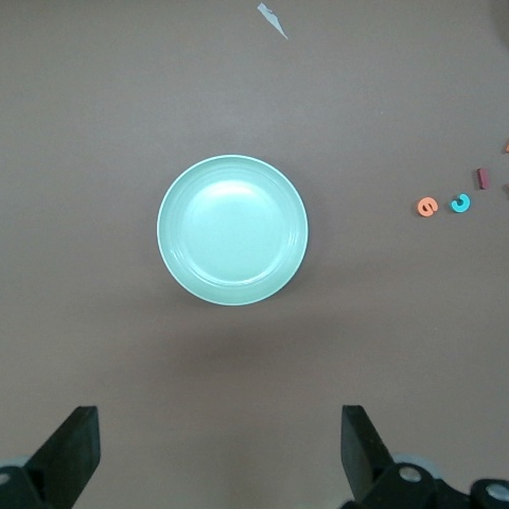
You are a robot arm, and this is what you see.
Would the tool's pointing direction hit within 4.4 cm of the green plate at (233, 220)? (yes/no) no
Work out how far the green plate at (233, 220) is from the camera's viewpoint. roughly 55.2 cm
